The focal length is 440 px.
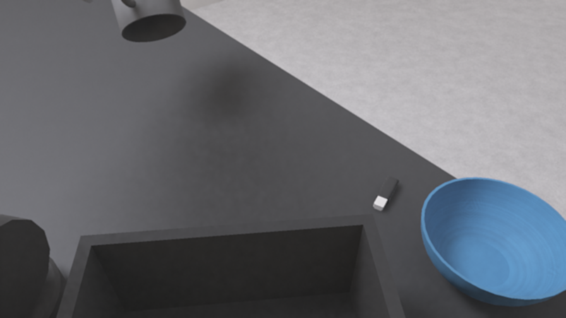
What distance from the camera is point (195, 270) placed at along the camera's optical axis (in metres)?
0.41

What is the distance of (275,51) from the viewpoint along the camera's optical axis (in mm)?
2366

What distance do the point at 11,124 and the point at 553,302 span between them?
775 millimetres

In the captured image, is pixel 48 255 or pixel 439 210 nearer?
pixel 48 255

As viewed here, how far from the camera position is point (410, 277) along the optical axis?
487 millimetres

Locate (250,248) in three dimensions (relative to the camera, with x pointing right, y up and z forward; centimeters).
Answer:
(-3.0, -8.2, 39.9)

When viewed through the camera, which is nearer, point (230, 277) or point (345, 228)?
point (345, 228)

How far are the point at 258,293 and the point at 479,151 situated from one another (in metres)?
1.57

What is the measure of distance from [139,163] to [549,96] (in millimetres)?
2068

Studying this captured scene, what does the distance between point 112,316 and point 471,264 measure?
385 mm

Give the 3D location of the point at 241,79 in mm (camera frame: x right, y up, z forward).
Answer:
(-74, 141, 777)

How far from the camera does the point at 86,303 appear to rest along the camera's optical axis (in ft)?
1.17

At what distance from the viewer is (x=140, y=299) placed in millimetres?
441

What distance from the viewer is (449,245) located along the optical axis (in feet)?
1.68

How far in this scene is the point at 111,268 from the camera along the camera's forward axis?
0.40 m

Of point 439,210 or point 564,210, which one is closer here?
point 439,210

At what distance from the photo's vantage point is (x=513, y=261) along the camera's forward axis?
19.51 inches
